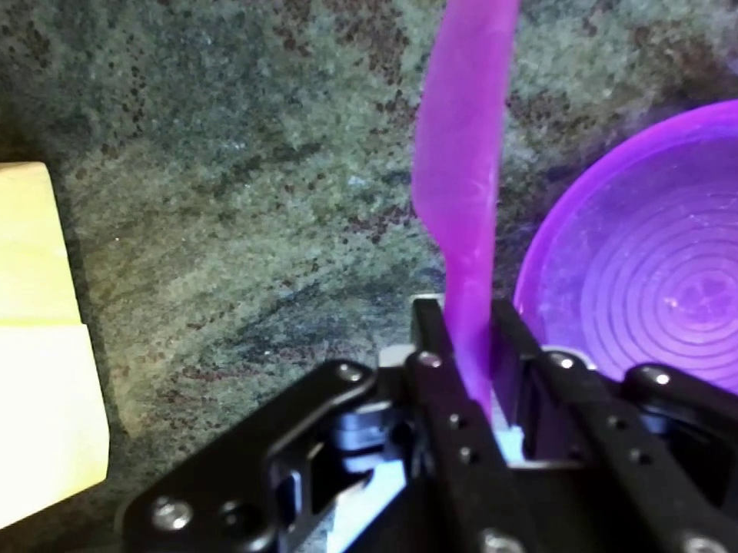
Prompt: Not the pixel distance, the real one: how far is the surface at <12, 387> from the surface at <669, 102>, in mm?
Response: approx. 315 millimeters

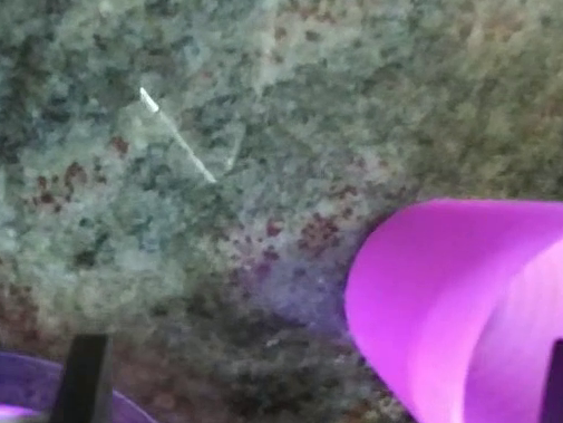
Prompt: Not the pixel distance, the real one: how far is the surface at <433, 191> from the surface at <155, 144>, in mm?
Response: approx. 88 millimeters

